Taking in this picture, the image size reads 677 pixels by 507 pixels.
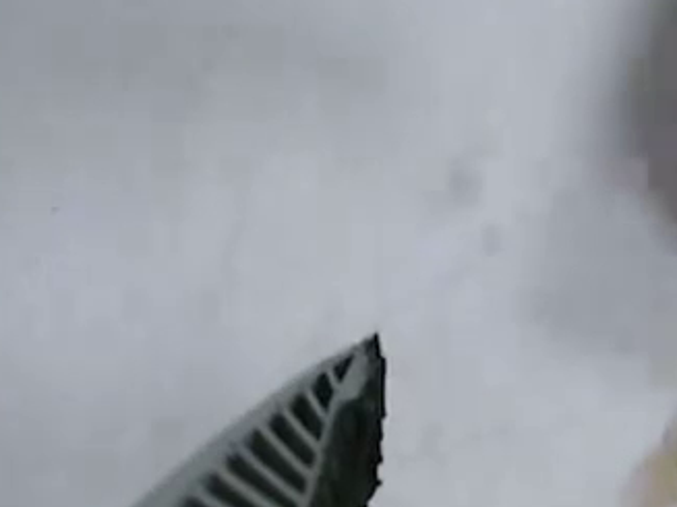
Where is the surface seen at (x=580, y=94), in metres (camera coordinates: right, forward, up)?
(0.054, 0.202, 0.036)

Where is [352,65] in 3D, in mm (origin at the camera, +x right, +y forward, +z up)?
(3, 204, 41)

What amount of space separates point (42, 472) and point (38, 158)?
0.07m

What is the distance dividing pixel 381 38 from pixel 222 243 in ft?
0.19

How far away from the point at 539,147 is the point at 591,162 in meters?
0.01

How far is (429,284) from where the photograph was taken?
0.20 meters

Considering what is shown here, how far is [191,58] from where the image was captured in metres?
0.21

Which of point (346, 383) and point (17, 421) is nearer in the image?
point (346, 383)

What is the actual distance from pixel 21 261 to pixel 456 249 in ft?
0.30

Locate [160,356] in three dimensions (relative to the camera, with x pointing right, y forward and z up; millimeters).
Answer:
(-38, 208, -22)

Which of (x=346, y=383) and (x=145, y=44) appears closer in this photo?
(x=346, y=383)

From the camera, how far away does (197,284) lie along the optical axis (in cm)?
20.7

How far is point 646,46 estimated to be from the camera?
0.20 m

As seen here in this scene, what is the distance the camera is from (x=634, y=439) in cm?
20.4

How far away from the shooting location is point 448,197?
0.20m

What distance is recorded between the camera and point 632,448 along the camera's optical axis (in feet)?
0.67

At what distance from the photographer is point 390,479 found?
0.21 m

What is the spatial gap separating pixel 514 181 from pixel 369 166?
0.03m

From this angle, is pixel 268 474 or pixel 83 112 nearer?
pixel 268 474

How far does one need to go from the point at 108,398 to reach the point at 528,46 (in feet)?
0.39

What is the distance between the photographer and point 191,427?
208mm
